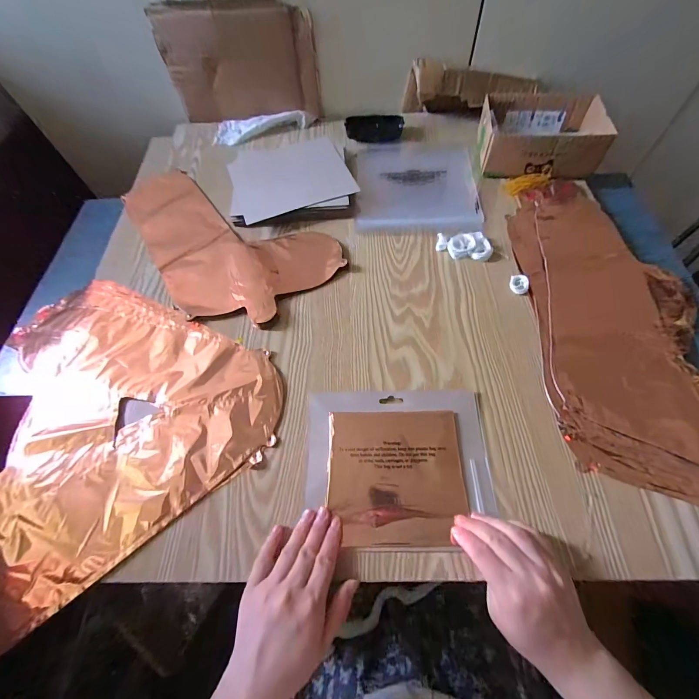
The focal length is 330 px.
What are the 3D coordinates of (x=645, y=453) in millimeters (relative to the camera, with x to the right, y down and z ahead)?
(311, 109, 348)

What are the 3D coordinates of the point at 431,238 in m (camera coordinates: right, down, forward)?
(0.129, -0.174, 0.517)

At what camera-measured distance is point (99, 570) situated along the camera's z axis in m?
0.328

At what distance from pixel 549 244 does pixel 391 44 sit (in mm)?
480

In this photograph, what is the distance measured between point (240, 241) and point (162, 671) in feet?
1.767

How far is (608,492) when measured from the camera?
33.5 cm

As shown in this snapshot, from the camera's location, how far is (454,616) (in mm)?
420

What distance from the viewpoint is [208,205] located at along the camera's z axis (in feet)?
1.945

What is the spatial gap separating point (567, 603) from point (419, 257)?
42.0cm

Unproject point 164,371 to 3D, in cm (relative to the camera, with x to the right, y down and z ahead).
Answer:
(-24.0, 2.9, 43.0)

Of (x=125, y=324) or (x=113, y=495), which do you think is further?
(x=125, y=324)

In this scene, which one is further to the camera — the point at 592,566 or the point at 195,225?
the point at 195,225

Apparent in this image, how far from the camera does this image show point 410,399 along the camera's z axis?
1.279 feet

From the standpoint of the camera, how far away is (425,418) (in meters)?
0.373

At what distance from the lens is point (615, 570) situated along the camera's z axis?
304 mm

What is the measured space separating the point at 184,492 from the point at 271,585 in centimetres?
14.0

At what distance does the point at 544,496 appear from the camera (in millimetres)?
338

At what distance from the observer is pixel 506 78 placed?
0.603 metres

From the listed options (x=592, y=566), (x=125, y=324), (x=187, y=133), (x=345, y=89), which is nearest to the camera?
(x=592, y=566)

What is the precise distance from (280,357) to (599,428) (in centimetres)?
37.6

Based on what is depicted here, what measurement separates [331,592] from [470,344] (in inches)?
12.22

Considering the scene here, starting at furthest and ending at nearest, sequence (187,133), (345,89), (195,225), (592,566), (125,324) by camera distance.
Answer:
(187,133) → (345,89) → (195,225) → (125,324) → (592,566)

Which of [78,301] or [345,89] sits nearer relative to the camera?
[78,301]
